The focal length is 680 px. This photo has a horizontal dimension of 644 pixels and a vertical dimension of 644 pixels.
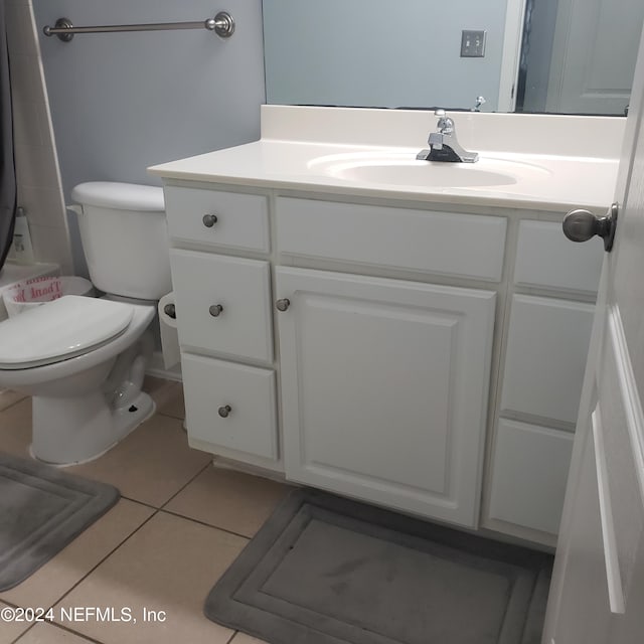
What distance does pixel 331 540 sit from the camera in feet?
5.23

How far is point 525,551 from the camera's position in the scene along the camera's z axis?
60.7 inches

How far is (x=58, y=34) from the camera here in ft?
6.65

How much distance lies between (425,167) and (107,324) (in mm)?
914

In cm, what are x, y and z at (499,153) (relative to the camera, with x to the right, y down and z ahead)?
(42, -40, 162)

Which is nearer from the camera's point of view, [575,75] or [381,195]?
[381,195]

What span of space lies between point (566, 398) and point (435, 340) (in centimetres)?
26

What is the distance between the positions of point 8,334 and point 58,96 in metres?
0.83

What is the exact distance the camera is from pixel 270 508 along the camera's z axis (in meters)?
1.71

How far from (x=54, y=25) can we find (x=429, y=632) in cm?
192

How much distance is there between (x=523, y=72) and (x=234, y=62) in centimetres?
76

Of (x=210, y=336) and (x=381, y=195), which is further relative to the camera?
(x=210, y=336)

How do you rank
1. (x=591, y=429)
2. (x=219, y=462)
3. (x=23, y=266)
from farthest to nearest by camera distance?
(x=23, y=266) > (x=219, y=462) > (x=591, y=429)

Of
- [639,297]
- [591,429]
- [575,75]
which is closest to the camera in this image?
[639,297]

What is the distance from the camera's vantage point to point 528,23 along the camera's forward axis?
1.52 metres

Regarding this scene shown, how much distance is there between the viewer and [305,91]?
1.79m

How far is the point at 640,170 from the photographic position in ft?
2.21

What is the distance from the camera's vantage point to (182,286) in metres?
1.57

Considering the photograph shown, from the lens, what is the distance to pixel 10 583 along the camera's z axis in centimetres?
148

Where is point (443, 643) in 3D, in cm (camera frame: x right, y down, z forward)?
(24, 62, 133)

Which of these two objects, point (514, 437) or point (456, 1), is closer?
point (514, 437)

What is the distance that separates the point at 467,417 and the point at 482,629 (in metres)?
0.42

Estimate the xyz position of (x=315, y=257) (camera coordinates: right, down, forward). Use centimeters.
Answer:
(-1, -13, 139)
